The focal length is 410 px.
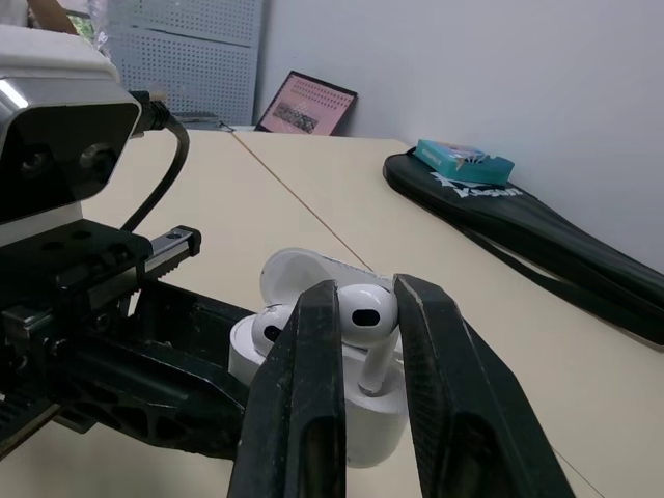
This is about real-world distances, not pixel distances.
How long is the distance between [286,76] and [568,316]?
3.892 feet

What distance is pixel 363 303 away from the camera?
8.9 cm

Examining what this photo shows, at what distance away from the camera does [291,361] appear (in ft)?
0.228

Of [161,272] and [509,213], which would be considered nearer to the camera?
[161,272]

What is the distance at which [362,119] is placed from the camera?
1052 millimetres

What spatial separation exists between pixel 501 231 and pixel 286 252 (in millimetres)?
497

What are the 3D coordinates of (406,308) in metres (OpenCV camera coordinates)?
(0.015, 0.012, 0.087)

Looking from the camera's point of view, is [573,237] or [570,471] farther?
[573,237]

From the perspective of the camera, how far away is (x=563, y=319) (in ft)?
1.416

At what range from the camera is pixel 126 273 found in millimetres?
134

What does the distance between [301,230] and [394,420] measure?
14.54 inches

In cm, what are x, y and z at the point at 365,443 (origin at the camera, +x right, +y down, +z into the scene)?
(0.8, 4.7, 9.8)

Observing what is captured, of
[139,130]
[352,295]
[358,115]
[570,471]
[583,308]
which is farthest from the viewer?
[358,115]

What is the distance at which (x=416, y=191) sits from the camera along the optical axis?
615mm

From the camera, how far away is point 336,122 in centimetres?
103.8

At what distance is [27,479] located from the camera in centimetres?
17.7

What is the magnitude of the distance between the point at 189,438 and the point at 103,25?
4.446ft

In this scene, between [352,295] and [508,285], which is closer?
[352,295]

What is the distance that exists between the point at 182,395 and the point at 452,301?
7.0 centimetres

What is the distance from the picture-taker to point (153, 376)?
0.104 m

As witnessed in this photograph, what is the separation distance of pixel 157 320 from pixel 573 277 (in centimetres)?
50.3

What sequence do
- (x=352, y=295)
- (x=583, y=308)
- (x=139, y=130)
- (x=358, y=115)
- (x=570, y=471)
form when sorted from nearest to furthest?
(x=352, y=295) < (x=139, y=130) < (x=570, y=471) < (x=583, y=308) < (x=358, y=115)

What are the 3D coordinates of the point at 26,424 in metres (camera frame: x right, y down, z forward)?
(-0.108, 0.061, 0.141)
